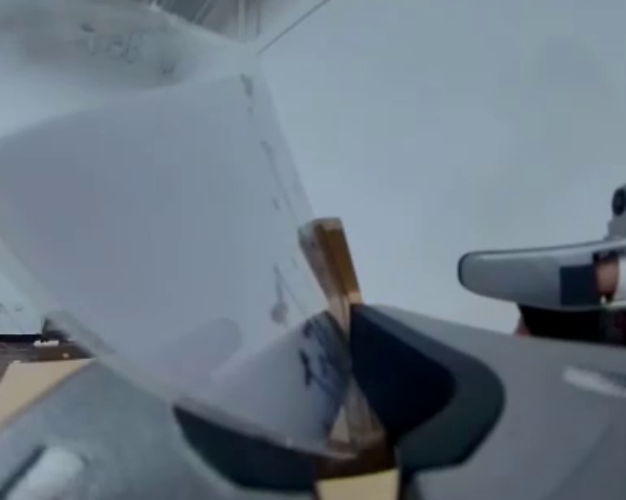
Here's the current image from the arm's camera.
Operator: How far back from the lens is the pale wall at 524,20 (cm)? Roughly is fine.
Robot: 31 cm
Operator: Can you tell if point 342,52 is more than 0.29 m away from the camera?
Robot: yes
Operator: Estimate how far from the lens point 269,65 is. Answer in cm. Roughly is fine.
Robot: 99 cm
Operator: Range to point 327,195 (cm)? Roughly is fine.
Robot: 83 cm
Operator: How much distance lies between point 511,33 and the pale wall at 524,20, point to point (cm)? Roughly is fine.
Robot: 5 cm
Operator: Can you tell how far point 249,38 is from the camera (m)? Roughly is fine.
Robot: 1.12 m
